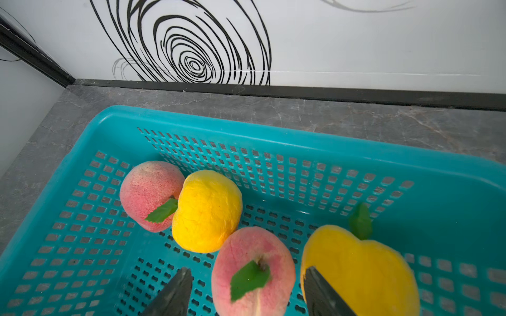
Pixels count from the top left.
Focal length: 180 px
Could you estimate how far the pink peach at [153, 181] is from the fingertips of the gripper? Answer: 14.5cm
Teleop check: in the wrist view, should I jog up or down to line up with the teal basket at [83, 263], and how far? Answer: down 9.9cm
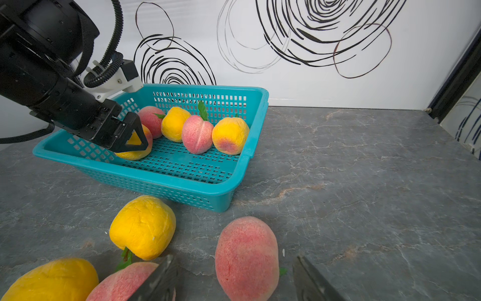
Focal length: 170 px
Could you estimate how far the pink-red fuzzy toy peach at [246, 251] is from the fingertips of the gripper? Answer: 8.8cm
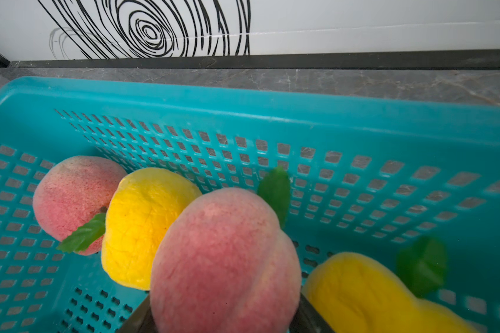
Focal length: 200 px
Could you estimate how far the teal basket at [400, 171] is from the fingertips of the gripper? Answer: 8.3cm
